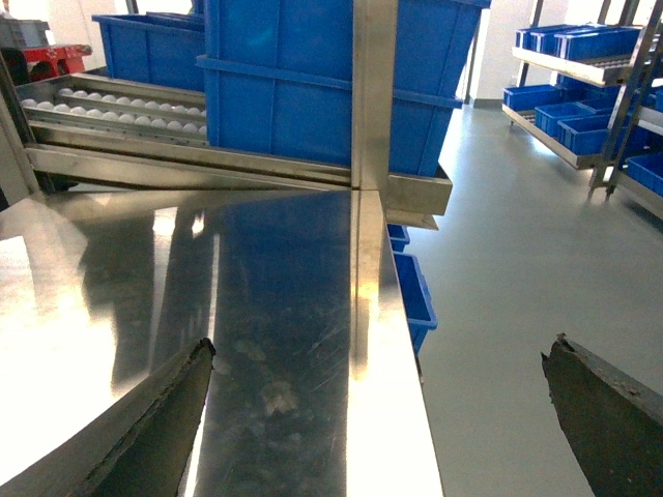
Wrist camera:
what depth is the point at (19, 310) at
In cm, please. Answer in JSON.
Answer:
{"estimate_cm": 44.6}
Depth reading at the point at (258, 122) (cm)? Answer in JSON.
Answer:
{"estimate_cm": 79.2}
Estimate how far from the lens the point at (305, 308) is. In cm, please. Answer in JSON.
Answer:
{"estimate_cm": 45.7}
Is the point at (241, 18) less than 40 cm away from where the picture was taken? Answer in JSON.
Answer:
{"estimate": false}
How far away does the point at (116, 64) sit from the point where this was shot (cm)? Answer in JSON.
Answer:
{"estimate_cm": 117.2}
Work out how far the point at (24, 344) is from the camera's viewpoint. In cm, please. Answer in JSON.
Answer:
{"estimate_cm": 40.1}
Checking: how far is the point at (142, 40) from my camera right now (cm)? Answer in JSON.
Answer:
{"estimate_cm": 113.9}
